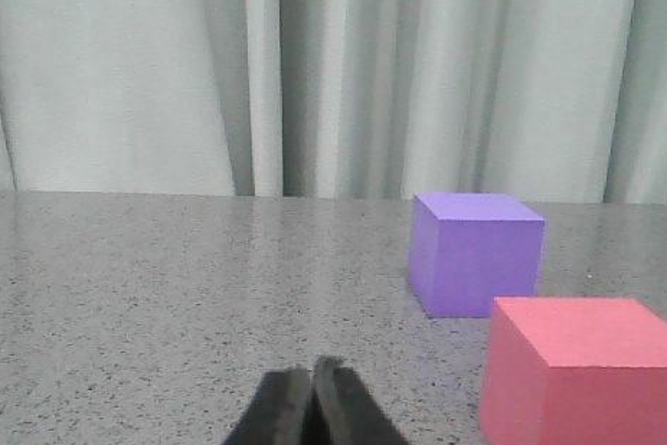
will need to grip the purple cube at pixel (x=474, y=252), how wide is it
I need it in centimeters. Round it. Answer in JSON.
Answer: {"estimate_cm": 8}
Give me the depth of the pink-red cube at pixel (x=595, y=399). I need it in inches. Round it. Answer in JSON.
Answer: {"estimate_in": 9}
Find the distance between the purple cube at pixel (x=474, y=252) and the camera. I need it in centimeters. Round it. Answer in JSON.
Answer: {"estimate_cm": 40}
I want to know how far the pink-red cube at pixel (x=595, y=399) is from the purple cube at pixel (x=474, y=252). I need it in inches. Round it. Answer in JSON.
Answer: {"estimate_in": 7}
